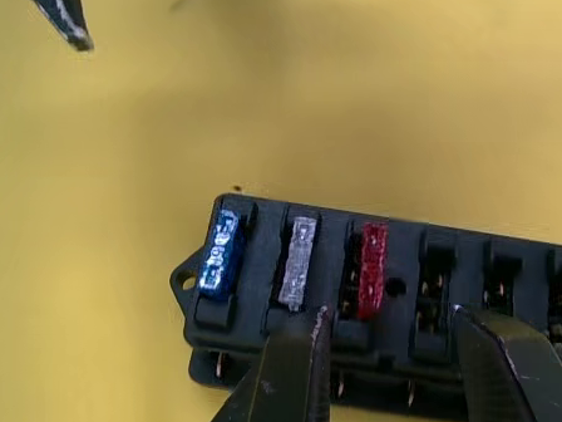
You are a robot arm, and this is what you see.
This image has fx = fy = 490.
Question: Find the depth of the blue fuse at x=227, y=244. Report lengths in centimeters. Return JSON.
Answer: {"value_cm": 11.6}

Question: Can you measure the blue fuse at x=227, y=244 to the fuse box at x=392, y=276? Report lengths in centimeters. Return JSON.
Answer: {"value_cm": 4.0}

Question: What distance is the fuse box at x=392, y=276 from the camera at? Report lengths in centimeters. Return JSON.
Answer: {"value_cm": 12.0}

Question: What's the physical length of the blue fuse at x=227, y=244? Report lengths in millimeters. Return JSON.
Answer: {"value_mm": 21}

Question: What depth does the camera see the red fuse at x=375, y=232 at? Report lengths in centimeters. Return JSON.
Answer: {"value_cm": 11.7}

